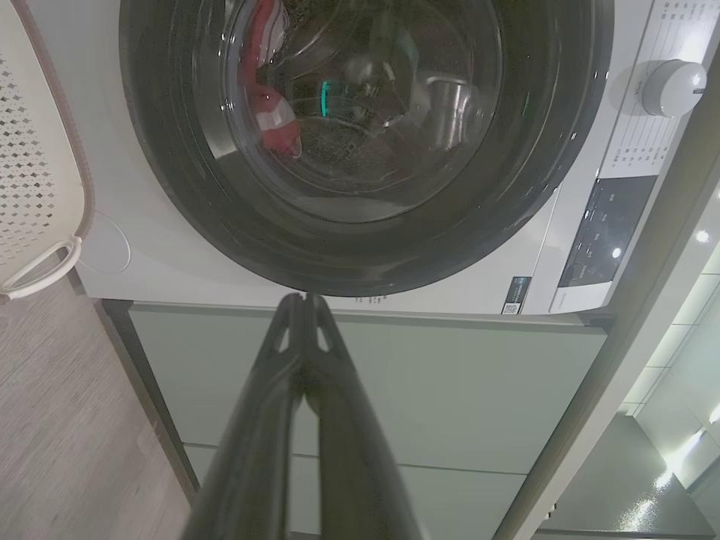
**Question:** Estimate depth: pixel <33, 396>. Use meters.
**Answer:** approx. 0.512m

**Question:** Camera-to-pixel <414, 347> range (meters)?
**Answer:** approx. 0.647m

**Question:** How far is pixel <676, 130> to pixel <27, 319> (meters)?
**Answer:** approx. 0.920m

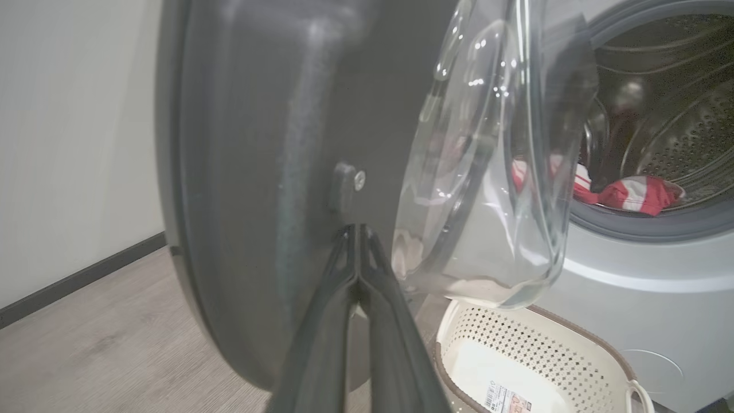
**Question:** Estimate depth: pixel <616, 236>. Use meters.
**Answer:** approx. 0.454m

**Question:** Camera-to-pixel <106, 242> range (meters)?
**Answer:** approx. 0.720m

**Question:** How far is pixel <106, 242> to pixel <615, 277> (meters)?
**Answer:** approx. 1.148m

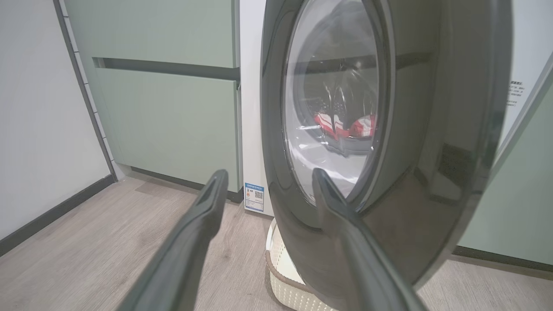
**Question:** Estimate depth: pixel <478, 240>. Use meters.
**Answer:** approx. 0.585m

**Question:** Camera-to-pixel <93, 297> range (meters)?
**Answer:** approx. 0.526m

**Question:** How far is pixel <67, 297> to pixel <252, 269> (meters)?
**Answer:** approx. 0.491m

